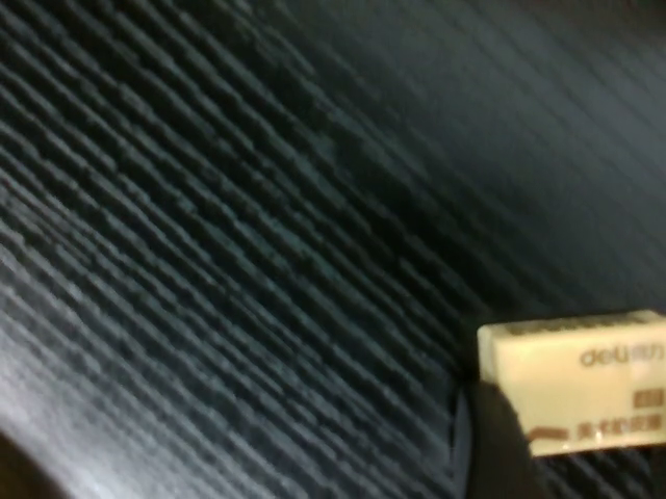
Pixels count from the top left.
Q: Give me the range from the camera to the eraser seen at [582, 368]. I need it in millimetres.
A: 113 millimetres
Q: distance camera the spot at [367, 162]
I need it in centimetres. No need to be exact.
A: 12 centimetres
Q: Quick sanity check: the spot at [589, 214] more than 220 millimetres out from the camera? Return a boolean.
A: False
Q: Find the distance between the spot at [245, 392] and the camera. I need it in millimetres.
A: 119 millimetres
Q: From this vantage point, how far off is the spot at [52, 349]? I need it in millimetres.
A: 117 millimetres
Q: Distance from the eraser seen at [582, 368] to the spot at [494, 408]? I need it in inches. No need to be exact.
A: 1 inch
